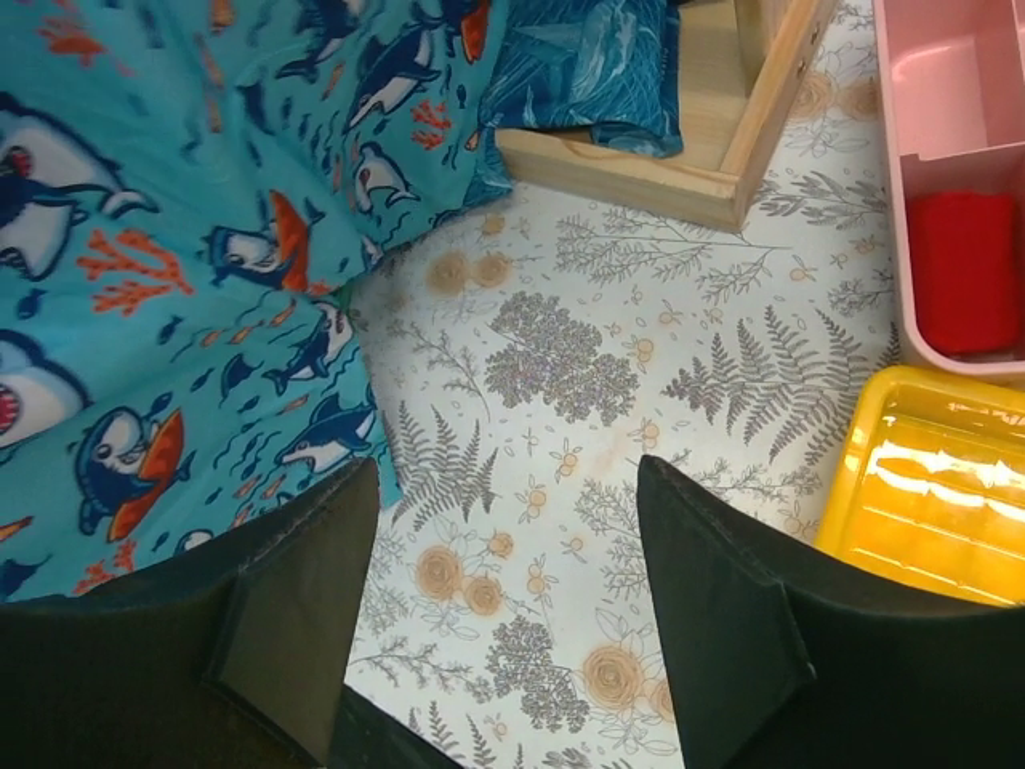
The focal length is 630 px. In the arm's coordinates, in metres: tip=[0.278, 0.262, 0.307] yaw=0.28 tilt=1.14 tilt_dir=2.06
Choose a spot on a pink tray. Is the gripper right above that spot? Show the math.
Pink tray: pixel (952, 55)
Spot straight below the gripper: (703, 510)
Gap right in the picture ≈ 0.170 m
Gap up in the picture ≈ 0.273 m
Picture right, in the arm's axes = (cos(yaw), sin(yaw)) = (cos(0.28), sin(0.28)) = (0.961, 0.276)
Picture up, in the arm's axes = (-sin(yaw), cos(yaw)) = (-0.276, 0.961)
Move = gap right × picture right + gap up × picture up = 0.170 × (0.961, 0.276) + 0.273 × (-0.276, 0.961) = (0.088, 0.309) m
Goal = tip + move = (0.278, 0.262) + (0.088, 0.309) = (0.366, 0.571) m
Length of the move = √(0.088² + 0.309²) = 0.321 m
Lined up (within 0.02 m)? 0.321 ≥ 0.02, so no
